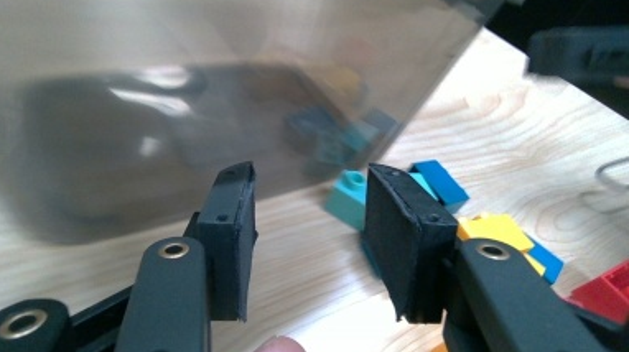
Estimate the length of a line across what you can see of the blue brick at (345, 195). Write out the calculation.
Actual size ≈ 2.7 cm
Endpoints: (344, 222), (347, 171)
Apparent size = √((347 - 344)² + (222 - 171)²) = 51 px
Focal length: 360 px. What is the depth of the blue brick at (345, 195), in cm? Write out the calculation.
Distance = focal length × actual size / apparent size = 360 × 2.7 / 51 = 19.1 cm
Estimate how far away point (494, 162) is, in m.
0.263
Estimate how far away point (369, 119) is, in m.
0.170
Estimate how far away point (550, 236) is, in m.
0.222
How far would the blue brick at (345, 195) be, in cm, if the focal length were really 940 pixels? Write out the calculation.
Distance = focal length × actual size / apparent size = 940 × 2.7 / 51 = 49.8 cm
